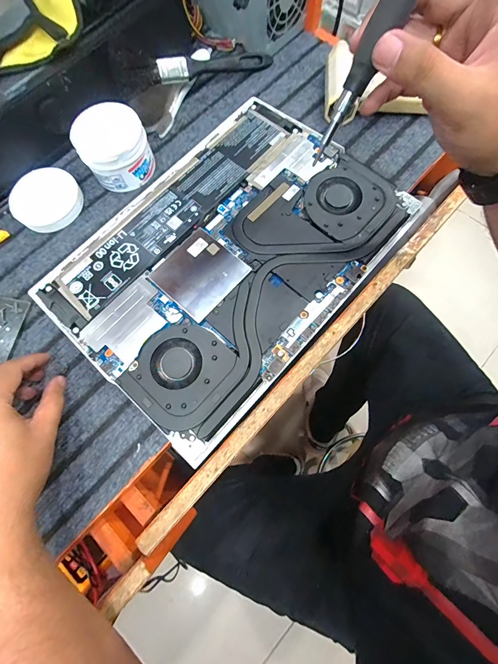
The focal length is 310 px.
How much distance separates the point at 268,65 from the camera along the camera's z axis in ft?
1.405

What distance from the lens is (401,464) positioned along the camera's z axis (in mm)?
336

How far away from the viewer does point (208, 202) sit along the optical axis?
348 mm

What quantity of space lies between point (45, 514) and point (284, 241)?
345mm

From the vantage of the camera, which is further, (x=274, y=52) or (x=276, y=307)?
(x=274, y=52)

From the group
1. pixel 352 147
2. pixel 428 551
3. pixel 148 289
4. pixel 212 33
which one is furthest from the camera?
pixel 212 33

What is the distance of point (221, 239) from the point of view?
337 mm

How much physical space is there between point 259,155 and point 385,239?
172 mm

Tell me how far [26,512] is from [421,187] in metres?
0.574

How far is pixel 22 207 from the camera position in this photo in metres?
0.362

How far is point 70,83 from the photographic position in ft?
1.148

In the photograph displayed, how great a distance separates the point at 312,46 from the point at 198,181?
0.280 m

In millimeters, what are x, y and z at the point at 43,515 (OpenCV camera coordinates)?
(-186, 166, 284)

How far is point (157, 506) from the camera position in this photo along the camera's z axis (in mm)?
316

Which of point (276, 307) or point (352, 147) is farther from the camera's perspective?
point (352, 147)

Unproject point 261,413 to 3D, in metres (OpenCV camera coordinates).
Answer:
(0.012, 0.079, 0.307)

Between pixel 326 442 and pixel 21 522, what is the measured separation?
2.573ft

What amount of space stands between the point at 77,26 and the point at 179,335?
346mm

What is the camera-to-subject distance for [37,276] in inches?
13.93

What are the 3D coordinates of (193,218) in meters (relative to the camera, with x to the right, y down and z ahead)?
(-0.060, -0.124, 0.343)

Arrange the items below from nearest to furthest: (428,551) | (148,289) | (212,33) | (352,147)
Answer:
(428,551), (148,289), (352,147), (212,33)

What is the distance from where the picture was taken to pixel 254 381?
0.968 ft

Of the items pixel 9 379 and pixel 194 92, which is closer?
pixel 9 379
